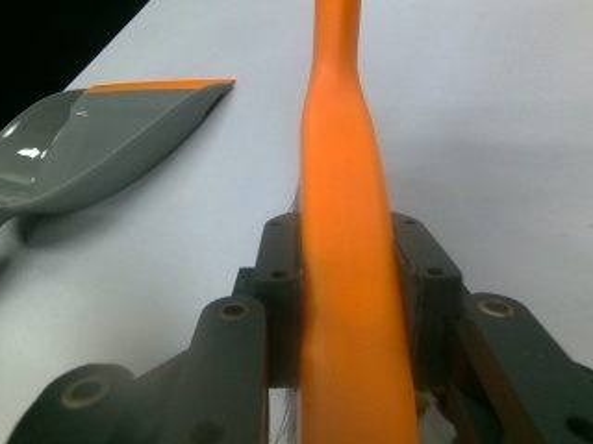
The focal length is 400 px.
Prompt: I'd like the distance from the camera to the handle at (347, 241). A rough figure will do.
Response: ~9 centimeters.

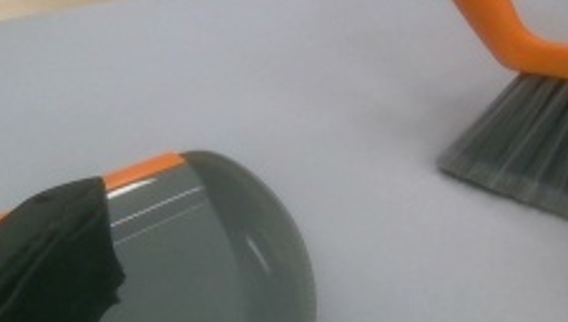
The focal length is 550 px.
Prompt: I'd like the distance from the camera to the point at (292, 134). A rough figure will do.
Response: ~29 centimeters.

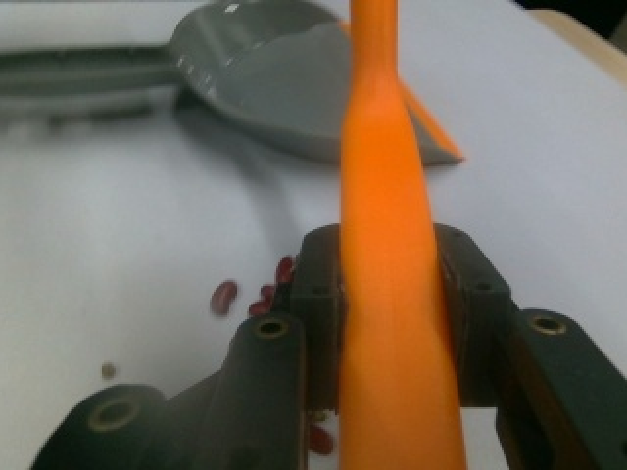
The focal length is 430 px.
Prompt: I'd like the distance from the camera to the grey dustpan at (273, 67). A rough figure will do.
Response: ~30 centimeters.

